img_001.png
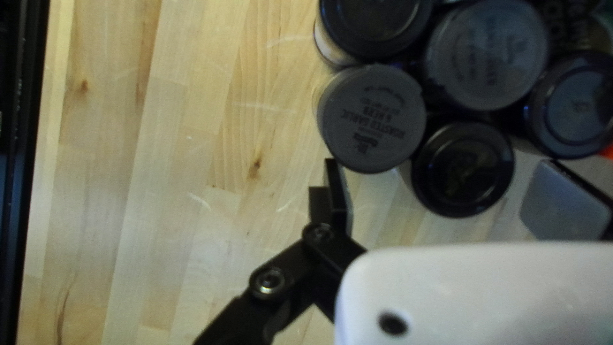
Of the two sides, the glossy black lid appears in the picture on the right.
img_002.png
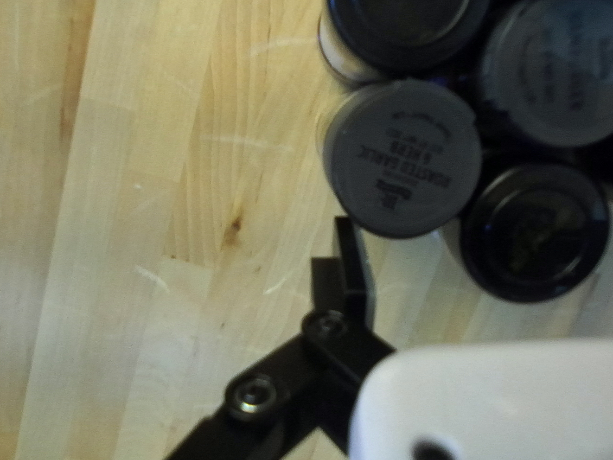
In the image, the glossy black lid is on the right.
